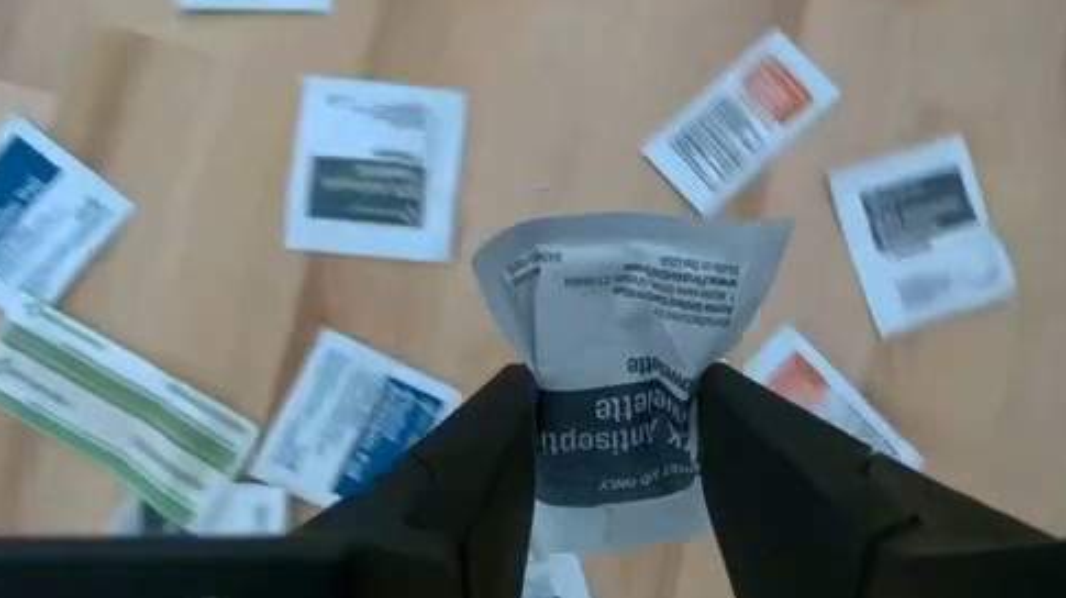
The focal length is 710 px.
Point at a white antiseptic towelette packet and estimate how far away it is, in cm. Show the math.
Position in the image: (53, 372)
Edge pixels: (84, 453), (142, 358)
Size in pixels = √((142 − 84)² + (453 − 358)²) = 111 px
Physical size ≈ 3.4 cm
Distance = focal length × physical size ÷ size in pixels = 710 × 3.4 ÷ 111 = 21.7 cm
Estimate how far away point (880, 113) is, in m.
0.24
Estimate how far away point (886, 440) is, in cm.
22.9
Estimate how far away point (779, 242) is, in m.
0.10
